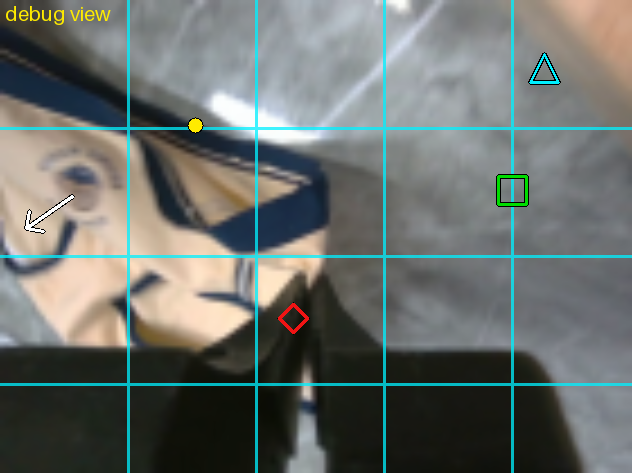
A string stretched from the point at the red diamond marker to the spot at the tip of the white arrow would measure 23 cm.
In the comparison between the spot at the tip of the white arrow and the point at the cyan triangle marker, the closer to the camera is the point at the cyan triangle marker.
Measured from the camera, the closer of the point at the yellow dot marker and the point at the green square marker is the point at the green square marker.
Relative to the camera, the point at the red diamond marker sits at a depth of 10 cm.
